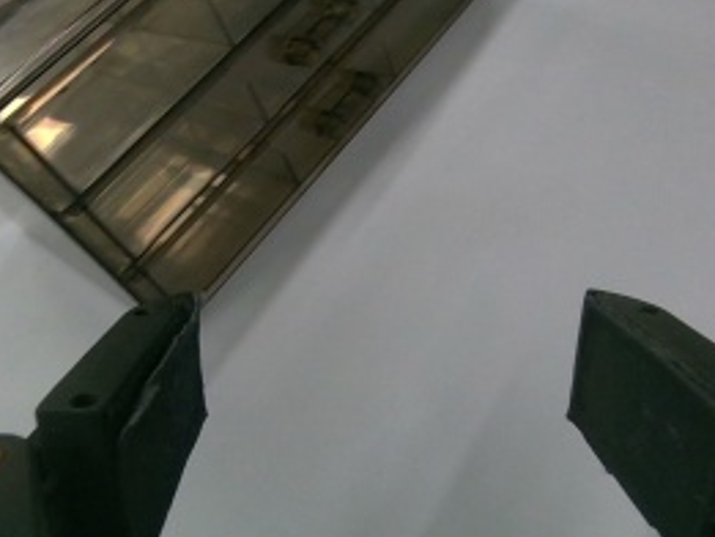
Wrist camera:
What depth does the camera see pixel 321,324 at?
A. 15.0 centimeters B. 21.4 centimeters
B. 21.4 centimeters
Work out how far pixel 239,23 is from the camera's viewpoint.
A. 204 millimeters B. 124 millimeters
A. 204 millimeters
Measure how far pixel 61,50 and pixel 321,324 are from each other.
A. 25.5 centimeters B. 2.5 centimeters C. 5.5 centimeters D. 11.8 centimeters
D. 11.8 centimeters
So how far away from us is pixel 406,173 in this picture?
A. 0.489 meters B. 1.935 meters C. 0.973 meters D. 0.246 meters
D. 0.246 meters
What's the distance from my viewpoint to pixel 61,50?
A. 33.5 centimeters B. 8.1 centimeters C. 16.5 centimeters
C. 16.5 centimeters
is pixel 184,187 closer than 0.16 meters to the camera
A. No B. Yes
A. No
